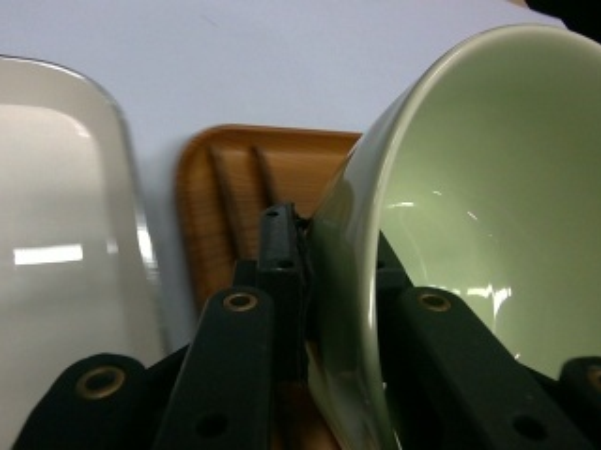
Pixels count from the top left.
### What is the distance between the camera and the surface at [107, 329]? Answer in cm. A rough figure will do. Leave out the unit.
13

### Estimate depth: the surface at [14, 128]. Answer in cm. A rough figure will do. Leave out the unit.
15

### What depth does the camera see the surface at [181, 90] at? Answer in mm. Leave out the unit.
197

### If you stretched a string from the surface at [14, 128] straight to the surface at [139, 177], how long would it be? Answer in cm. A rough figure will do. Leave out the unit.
5

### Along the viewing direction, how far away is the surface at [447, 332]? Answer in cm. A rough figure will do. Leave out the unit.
6

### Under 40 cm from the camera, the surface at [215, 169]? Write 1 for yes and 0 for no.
1

